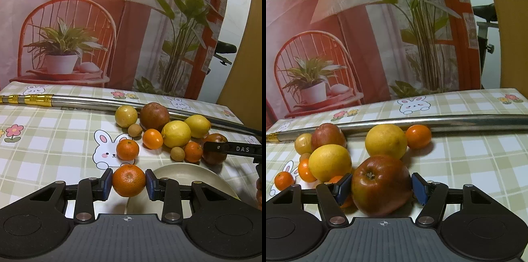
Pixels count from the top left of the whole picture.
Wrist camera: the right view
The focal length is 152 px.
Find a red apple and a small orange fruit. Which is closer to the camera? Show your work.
Red apple: at (381, 184), depth ≈ 11.3 cm
Small orange fruit: at (418, 136), depth ≈ 20.6 cm
Compare the depths: 11.3 < 20.6
Answer: red apple
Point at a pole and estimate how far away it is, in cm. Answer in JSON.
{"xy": [469, 120], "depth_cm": 20.6}
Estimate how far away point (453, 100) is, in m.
0.317
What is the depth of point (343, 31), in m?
0.439
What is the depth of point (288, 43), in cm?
45.7
